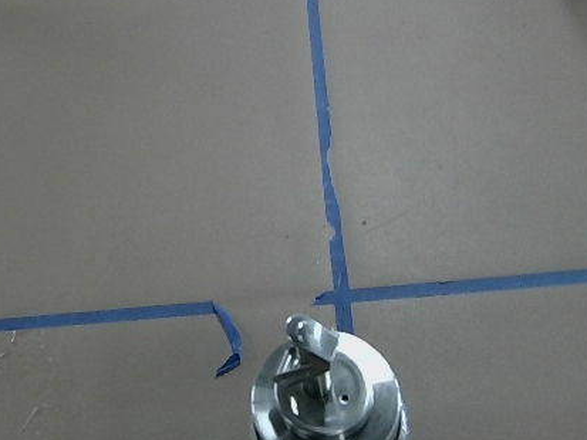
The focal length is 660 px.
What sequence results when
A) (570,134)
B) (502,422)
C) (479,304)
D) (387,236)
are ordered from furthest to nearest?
(570,134) → (387,236) → (479,304) → (502,422)

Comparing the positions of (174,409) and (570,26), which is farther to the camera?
(570,26)

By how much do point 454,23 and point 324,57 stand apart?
0.377 feet

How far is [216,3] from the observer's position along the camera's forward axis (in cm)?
63.0

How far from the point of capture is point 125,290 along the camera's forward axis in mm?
448

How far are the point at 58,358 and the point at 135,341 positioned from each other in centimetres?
5.2

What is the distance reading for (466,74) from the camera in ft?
1.79

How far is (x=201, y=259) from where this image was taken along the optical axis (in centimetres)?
45.9

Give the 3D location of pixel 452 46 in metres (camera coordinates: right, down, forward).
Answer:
(0.132, -0.145, 0.567)

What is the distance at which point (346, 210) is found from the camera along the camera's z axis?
18.68 inches

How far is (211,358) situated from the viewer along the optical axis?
1.355 feet

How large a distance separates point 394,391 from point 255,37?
437 mm

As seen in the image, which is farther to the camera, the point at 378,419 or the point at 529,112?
the point at 529,112

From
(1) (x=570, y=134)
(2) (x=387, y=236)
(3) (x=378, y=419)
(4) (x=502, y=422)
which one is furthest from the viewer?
(1) (x=570, y=134)

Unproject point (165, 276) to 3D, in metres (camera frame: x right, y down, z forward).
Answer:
(-0.089, 0.039, 0.453)

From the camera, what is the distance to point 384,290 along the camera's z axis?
17.08 inches

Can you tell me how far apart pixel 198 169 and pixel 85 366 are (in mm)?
175

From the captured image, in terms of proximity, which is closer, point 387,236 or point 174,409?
point 174,409

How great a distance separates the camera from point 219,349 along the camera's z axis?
0.42 meters

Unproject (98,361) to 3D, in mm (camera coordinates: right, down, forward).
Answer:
(-127, 92, 417)

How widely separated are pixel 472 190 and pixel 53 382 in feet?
1.03

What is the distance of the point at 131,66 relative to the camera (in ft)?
1.93

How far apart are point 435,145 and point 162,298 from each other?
0.762ft
